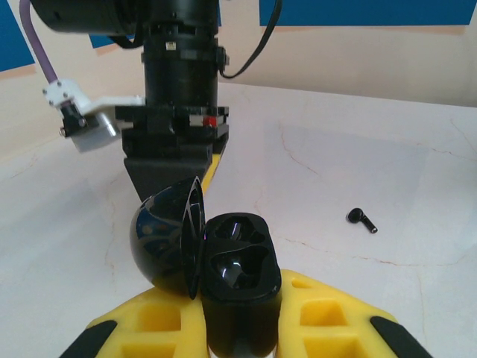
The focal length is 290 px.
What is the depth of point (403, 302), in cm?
23.1
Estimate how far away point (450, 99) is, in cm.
58.7
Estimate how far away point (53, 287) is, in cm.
27.0
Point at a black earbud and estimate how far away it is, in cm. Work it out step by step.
Location: (356, 215)
Edge pixels: (350, 212), (374, 225)
Apparent span = sqrt((374 - 350)**2 + (225 - 212)**2) = 27 px
True span ~ 2.7 cm
Distance from the camera = focal length * true span / apparent span = 290 * 2.7 / 27 = 29.0 cm
